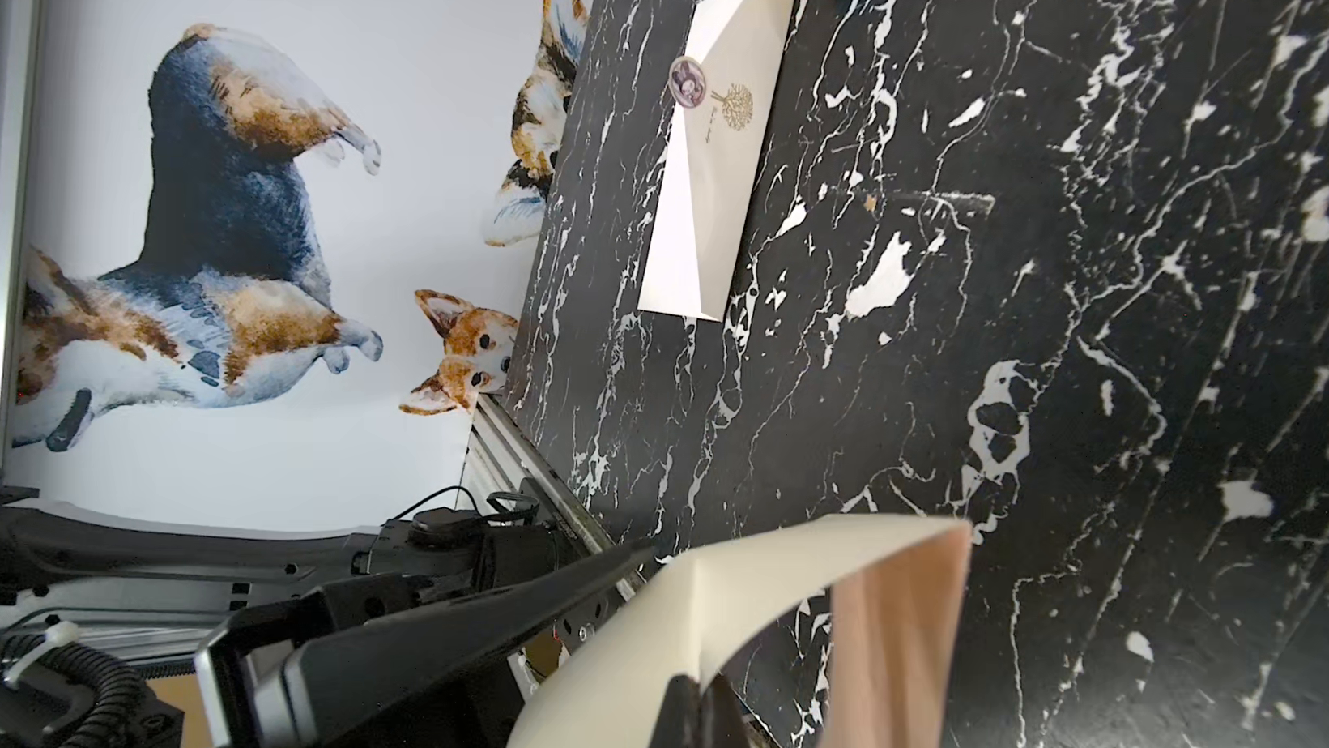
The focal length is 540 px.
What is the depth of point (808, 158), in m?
0.310
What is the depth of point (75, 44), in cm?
44.1
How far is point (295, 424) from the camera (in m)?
0.624
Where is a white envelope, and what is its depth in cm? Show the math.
Location: (735, 41)
Edges: (674, 109), (764, 130)
Size in pixels = sqrt((764 - 674)^2 + (130 - 109)^2) = 92 px
Physical size: about 5.8 cm
Distance from the camera = focal length * physical size / size in pixels = 540 * 5.8 / 92 = 34.0 cm
